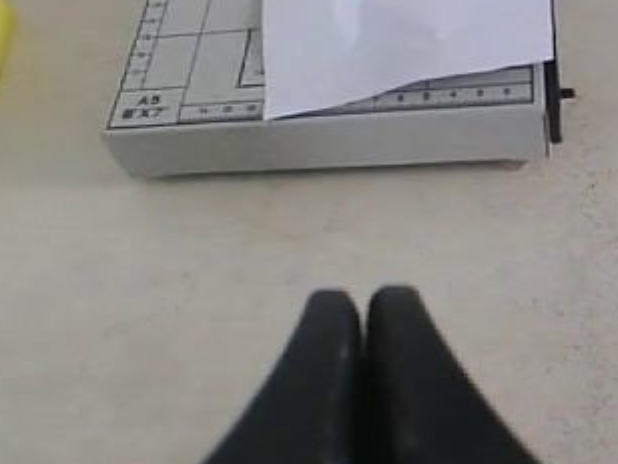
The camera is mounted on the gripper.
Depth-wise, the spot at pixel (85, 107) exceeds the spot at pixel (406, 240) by 8 centimeters.
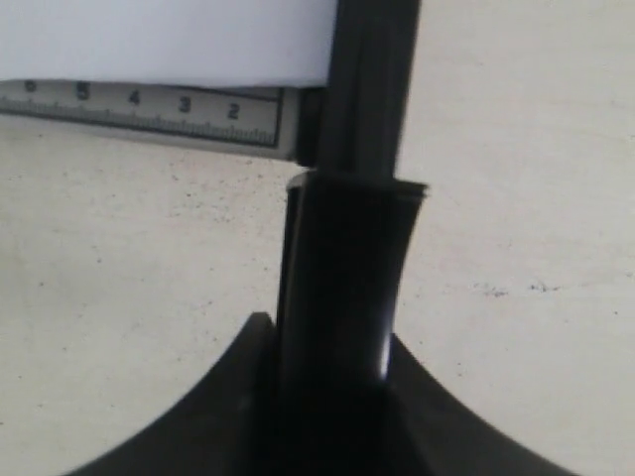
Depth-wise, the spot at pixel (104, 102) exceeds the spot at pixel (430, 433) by 3 centimeters.
